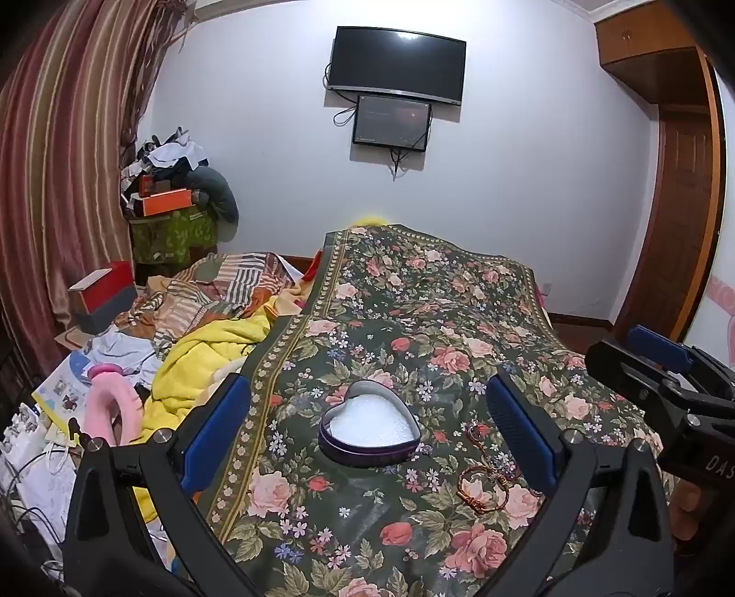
So how far away from us is the spot at pixel x=387, y=205 in this picture?
around 5.1ft
So how far away from us is the spot at pixel x=144, y=254 in this picture?
around 4.1ft
So how far away from us is the spot at pixel x=567, y=284 in this picture?
around 5.6ft
So how far away from us is the spot at pixel x=329, y=192 in this picture?
around 5.1ft
